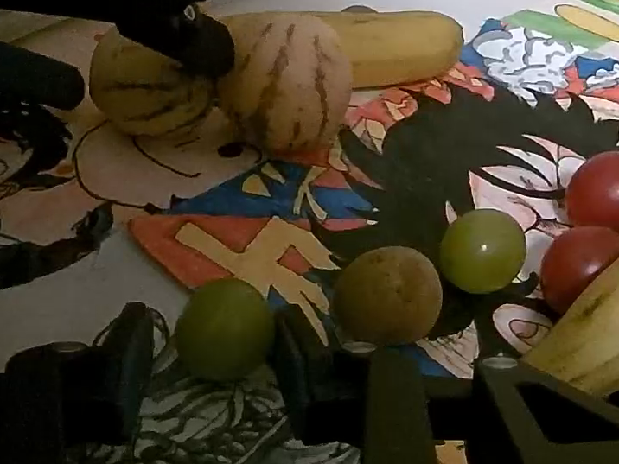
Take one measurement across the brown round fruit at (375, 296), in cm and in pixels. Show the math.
Actual span ~ 2.9 cm
Edges: (332, 296), (443, 296)
Apparent span = 443 - 332 = 111 px
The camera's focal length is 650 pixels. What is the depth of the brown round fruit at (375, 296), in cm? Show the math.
Distance from the camera = focal length * actual span / apparent span = 650 * 2.9 / 111 = 17.0 cm
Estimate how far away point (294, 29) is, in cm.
22.5
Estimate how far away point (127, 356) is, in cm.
10.2
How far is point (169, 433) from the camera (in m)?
0.145
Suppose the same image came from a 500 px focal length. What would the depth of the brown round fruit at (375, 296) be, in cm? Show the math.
Distance from the camera = focal length * actual span / apparent span = 500 * 2.9 / 111 = 13.1 cm
